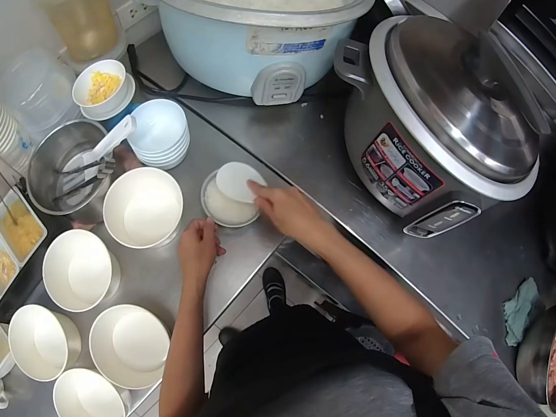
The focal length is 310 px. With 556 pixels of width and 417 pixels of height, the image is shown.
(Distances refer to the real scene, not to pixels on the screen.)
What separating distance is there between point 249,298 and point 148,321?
921mm

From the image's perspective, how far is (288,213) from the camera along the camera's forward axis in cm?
42.9

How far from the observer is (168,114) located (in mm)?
497

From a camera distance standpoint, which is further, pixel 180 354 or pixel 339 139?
pixel 339 139

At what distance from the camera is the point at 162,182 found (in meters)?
0.483

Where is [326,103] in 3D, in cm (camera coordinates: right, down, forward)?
(11.2, -23.4, 65.9)

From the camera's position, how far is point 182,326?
38.6 cm

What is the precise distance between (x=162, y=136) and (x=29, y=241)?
314 mm

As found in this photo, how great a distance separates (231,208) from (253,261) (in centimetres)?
10.8

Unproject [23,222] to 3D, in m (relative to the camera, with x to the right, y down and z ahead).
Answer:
(-0.466, 0.025, 0.425)

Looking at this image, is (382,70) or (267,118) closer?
(382,70)

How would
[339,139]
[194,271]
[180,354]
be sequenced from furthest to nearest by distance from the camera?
1. [339,139]
2. [194,271]
3. [180,354]

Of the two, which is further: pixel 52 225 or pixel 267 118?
pixel 267 118

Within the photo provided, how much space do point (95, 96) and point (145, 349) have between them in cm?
46.2

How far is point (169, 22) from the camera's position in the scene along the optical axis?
1.653 feet

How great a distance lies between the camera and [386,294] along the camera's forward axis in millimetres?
363

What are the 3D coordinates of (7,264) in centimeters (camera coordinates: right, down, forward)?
(-51.0, 10.6, 41.0)

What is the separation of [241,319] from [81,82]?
1148 millimetres

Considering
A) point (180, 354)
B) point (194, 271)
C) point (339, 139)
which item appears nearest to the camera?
point (180, 354)

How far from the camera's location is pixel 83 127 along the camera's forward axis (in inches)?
17.90

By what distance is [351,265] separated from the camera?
1.253 ft

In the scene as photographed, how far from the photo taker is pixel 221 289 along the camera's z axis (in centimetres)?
53.1

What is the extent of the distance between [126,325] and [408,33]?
0.656 metres
